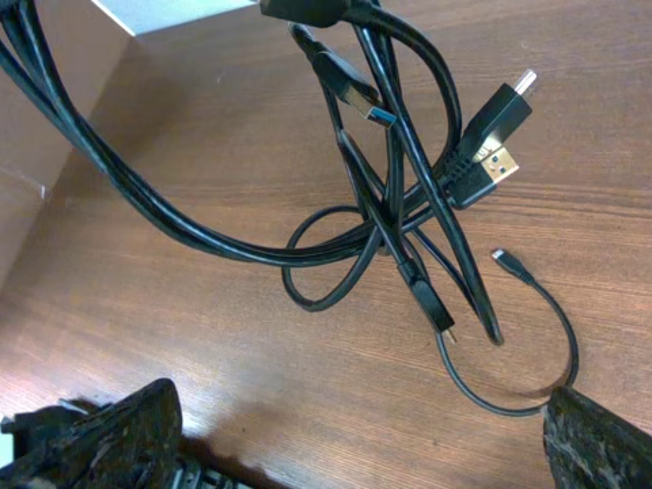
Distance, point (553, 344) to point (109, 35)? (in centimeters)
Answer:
110.6
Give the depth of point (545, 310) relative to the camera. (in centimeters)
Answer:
38.3
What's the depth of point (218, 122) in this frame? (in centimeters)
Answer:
75.7
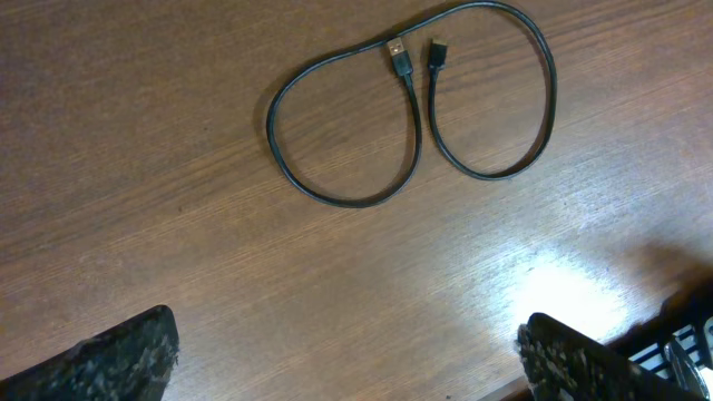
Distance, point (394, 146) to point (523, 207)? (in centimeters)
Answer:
14.8
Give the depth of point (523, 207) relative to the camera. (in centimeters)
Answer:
36.4
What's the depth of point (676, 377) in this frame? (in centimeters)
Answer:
39.0
